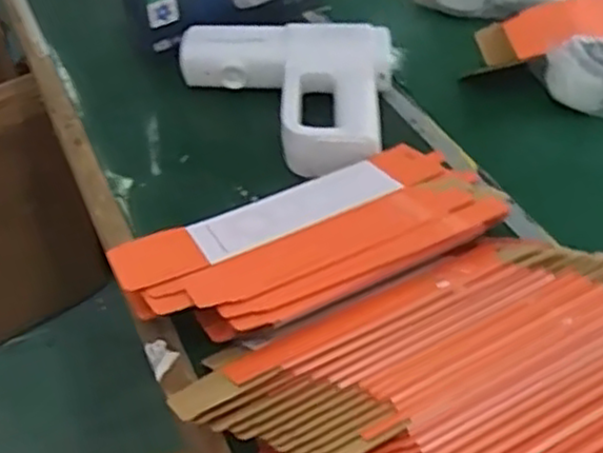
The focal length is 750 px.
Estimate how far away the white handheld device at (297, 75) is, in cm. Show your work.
Endpoints: (180, 68), (395, 68)
True size ~ 22.0 cm
Size in pixels = 395 - 180 = 215 px
Distance = focal length * true size / size in pixels = 750 * 22.0 / 215 = 76.7 cm
